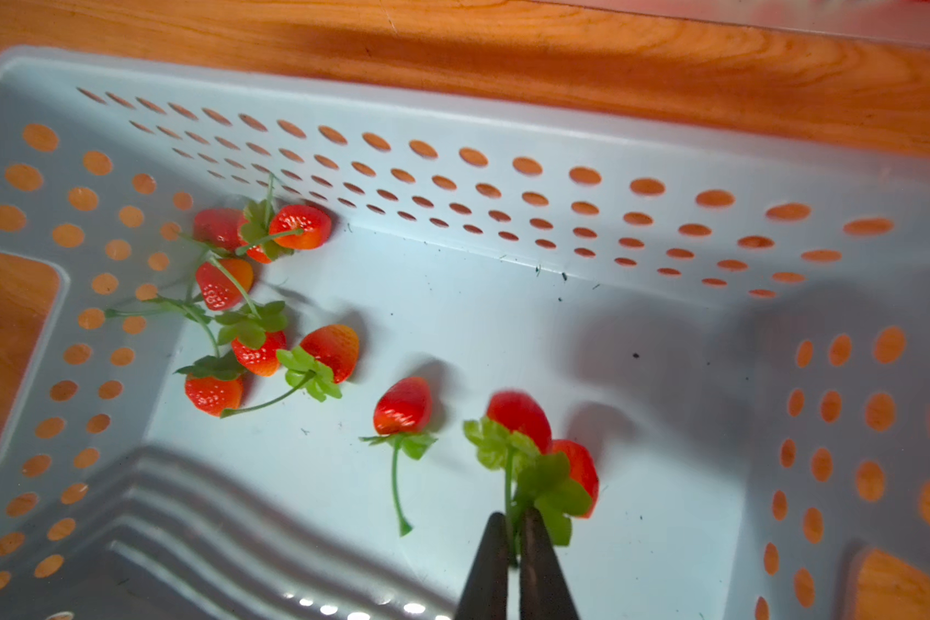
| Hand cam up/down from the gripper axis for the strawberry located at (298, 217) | up |
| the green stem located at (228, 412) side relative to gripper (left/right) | left |
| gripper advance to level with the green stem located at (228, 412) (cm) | 7.2 |
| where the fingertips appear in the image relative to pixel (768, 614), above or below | above |
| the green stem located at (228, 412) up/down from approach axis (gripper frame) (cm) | down by 2.4 |
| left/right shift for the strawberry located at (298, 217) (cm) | left by 10.1 |
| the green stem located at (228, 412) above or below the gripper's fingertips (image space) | above |
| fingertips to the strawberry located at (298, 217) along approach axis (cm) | 10.8 |
